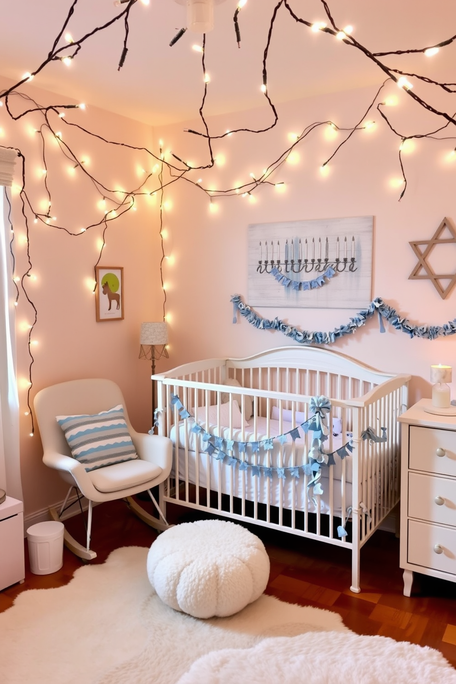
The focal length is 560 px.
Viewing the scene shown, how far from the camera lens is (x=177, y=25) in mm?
2379

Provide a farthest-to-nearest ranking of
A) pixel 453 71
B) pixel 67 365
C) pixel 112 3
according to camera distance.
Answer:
pixel 67 365 > pixel 453 71 > pixel 112 3

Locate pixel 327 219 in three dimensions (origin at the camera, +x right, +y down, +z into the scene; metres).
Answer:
(0.58, -0.71, 3.25)

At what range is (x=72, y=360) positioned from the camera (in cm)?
340

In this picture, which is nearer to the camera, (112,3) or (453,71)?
(112,3)

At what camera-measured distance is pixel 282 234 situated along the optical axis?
342 cm

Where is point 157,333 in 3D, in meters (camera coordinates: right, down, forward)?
(-0.45, -0.05, 3.60)

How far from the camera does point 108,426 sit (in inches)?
125

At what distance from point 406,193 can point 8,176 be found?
2088 millimetres

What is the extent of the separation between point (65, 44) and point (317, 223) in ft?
5.28

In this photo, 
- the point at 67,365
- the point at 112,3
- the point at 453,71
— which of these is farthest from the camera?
the point at 67,365

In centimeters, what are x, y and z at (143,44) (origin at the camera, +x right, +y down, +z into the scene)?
(-39, -136, 255)

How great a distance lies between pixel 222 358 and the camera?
3707 mm

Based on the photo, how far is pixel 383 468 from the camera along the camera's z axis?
2.82 m

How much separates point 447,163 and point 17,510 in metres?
2.74

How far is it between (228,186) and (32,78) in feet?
4.27

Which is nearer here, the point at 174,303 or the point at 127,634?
the point at 127,634

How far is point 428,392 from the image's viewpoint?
3.01m

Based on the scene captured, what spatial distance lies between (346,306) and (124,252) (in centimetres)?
150

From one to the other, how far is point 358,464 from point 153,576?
102 cm

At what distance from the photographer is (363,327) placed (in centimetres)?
319

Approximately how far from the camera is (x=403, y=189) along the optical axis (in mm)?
3002

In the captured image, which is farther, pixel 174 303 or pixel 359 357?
pixel 174 303
